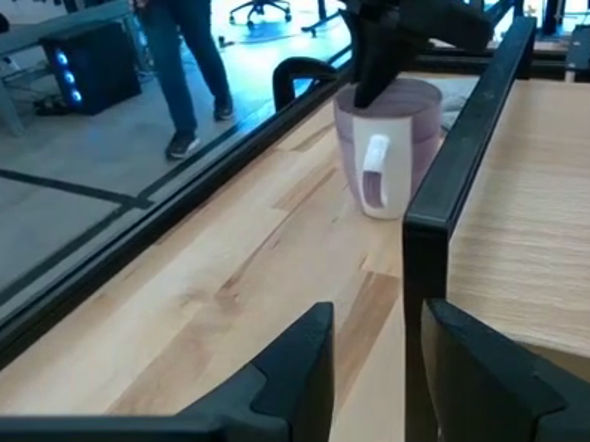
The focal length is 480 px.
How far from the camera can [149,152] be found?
2634mm

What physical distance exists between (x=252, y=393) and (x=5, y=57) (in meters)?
3.679

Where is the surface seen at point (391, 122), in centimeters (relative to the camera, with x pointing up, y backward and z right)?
(7.3, -35.9, 7.3)

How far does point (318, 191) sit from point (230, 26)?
4675 millimetres

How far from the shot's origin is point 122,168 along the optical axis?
99.03 inches

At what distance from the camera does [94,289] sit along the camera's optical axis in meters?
0.396

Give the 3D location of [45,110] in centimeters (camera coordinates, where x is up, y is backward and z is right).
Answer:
(72.0, -330.0, -162.5)

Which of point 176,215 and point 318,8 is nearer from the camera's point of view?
point 176,215

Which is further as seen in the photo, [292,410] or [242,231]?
[242,231]

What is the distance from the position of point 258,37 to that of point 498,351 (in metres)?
4.617

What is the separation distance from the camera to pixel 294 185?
50.0cm

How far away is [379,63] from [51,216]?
2.142 meters

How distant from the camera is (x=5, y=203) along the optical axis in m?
2.368

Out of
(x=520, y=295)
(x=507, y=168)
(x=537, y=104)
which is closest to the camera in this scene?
(x=520, y=295)

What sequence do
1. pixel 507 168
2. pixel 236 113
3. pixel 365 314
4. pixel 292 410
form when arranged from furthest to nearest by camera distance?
pixel 236 113 > pixel 365 314 > pixel 507 168 > pixel 292 410

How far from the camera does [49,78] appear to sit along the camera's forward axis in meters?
3.448

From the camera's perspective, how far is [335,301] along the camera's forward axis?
13.76 inches

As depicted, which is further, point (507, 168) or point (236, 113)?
point (236, 113)

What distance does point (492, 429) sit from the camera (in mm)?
67

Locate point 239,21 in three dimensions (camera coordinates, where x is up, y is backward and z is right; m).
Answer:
(1.929, -4.774, -0.527)

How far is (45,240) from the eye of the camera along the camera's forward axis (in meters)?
2.046

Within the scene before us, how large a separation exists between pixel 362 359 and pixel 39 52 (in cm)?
384.4

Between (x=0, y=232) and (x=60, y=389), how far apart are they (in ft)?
7.023
